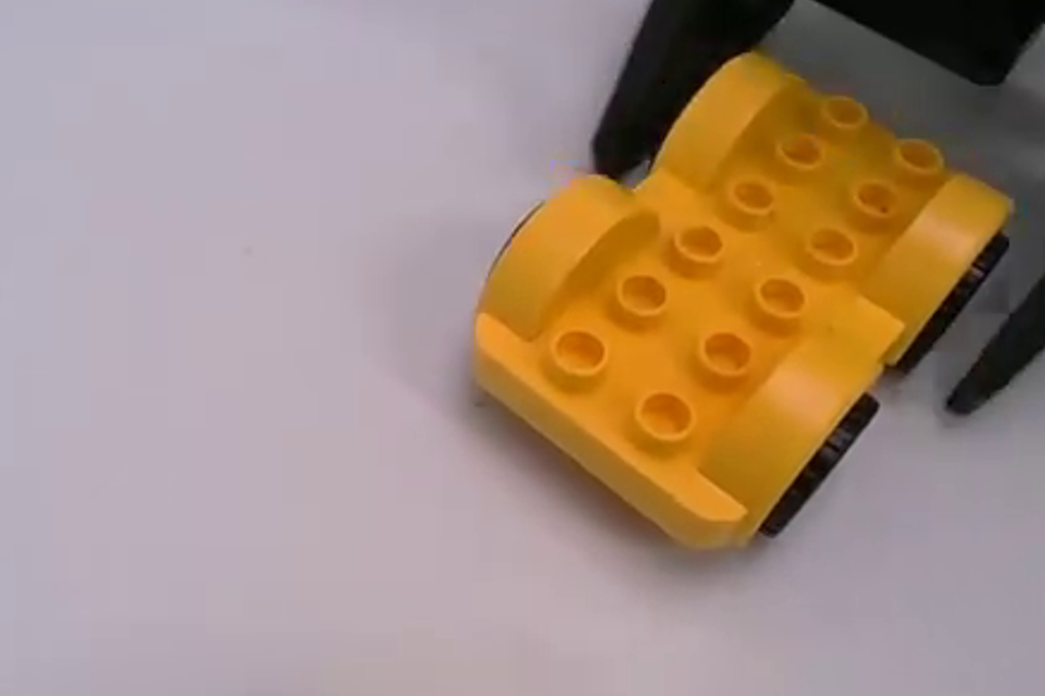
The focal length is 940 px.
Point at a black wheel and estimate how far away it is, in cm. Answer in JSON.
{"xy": [864, 410], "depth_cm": 13.7}
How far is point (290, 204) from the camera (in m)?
0.182
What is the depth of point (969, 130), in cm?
21.2
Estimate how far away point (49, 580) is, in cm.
13.8
